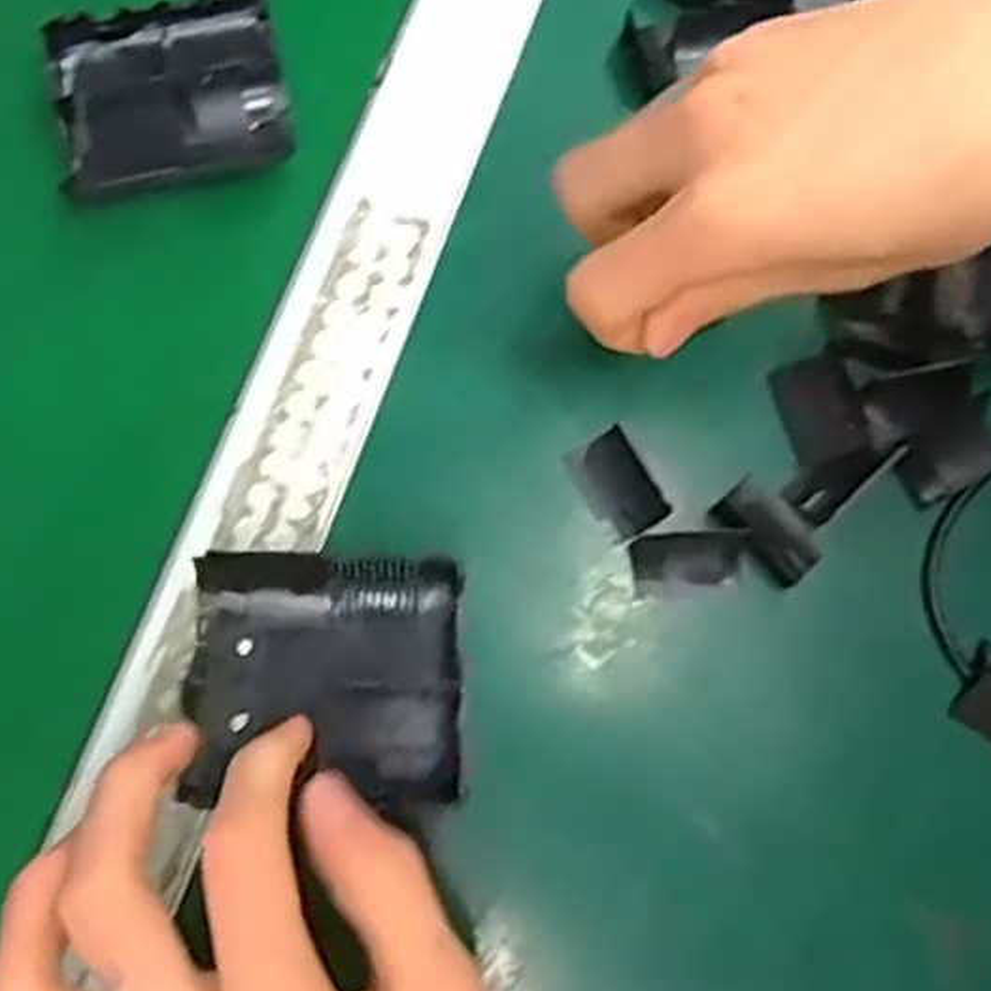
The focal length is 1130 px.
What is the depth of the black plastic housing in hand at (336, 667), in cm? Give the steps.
Edges: (181, 682), (462, 682)
Real span ≈ 8.0 cm
Span in the image = 462 − 181 = 281 px
Distance from the camera = focal length × real span ÷ span in the image = 1130 × 8.0 ÷ 281 = 32.2 cm
